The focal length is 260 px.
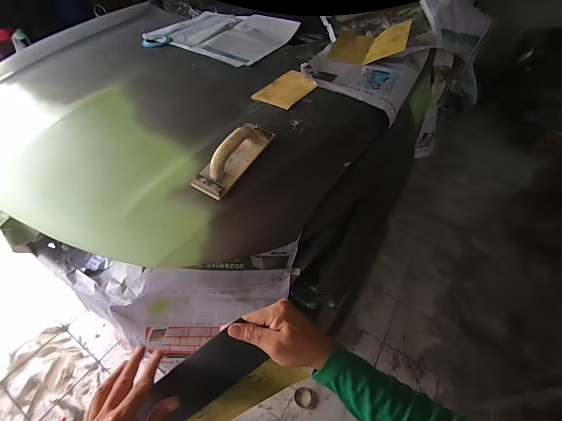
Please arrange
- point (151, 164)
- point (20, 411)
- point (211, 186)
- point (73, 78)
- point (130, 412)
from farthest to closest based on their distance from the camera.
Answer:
point (20, 411)
point (73, 78)
point (151, 164)
point (211, 186)
point (130, 412)

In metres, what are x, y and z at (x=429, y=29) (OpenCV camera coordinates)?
(0.642, -0.781, 1.133)

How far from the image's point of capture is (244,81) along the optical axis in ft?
2.963

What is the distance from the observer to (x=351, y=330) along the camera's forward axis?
156.1 centimetres

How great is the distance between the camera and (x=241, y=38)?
45.48 inches

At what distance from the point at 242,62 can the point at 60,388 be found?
1.747 metres

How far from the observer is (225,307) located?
734mm

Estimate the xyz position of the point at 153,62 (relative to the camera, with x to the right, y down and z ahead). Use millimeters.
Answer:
(-490, -568, 1007)

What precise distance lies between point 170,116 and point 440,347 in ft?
5.977

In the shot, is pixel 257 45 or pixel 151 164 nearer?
pixel 151 164

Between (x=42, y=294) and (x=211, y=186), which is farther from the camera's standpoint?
(x=42, y=294)

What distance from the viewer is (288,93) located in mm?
834

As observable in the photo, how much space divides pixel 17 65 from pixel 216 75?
35.51 inches

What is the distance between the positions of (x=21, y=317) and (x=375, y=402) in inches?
80.57

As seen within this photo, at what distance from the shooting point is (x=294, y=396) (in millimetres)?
1326

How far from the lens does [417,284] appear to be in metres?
1.751

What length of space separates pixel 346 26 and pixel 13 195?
136.1 centimetres

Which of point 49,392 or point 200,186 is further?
point 49,392

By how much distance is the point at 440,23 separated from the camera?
1126 millimetres

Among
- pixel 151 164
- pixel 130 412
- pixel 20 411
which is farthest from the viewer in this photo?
pixel 20 411

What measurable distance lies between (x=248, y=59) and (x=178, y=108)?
0.400 m

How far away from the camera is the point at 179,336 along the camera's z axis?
28.62 inches

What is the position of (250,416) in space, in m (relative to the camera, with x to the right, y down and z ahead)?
(-0.146, 0.986, 1.258)
